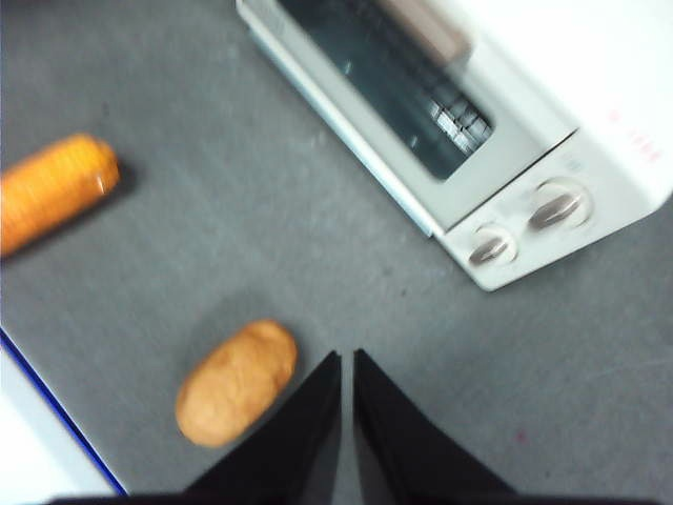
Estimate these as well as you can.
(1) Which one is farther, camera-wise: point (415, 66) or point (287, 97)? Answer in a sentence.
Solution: I think point (287, 97).
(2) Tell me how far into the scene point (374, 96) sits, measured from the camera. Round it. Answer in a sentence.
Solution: Its depth is about 39 cm.
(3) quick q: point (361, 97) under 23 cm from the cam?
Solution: nope
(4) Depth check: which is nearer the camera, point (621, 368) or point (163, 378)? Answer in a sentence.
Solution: Point (163, 378) is nearer.
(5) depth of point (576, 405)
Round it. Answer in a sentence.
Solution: I'd say 44 cm.
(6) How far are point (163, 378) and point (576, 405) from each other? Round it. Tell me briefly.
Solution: Just about 36 cm.
